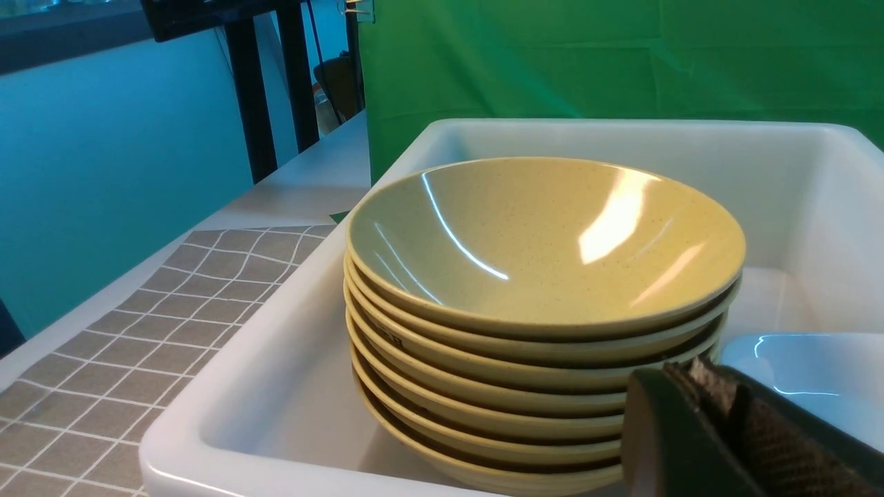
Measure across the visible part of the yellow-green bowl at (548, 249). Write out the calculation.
Physical size ≈ 21.6 cm
Edge pixels: (348, 249), (745, 249)
Apparent size = 745 - 348 = 397 px
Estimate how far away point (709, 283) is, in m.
0.334
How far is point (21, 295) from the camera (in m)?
1.556
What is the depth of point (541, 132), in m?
0.670
